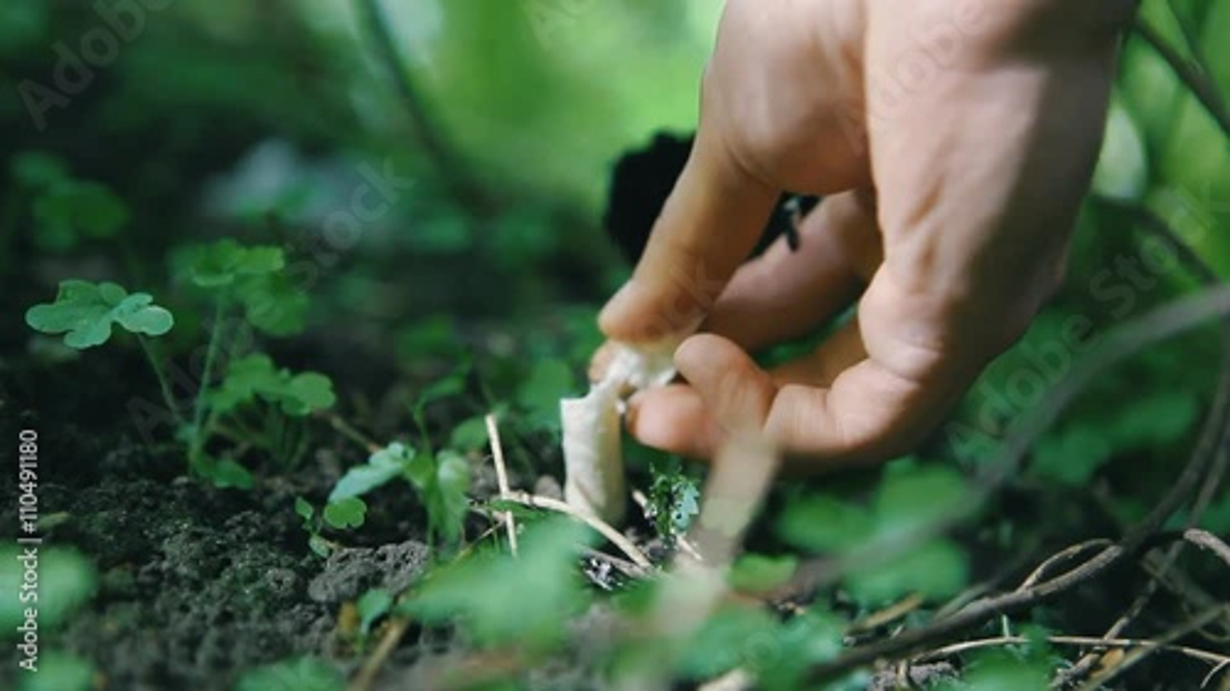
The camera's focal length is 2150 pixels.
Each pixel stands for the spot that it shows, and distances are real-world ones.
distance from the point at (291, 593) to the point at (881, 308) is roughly 14.8 centimeters
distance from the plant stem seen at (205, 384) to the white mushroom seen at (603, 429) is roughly 10.2 centimeters
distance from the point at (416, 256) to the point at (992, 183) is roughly 37.1 centimeters
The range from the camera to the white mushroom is 53.5 centimeters.
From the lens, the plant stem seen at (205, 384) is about 54.6 centimeters away.
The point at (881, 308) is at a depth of 48.1 centimeters.
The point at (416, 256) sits 79.3 centimeters from the camera.
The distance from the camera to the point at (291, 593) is 48.9 centimeters.
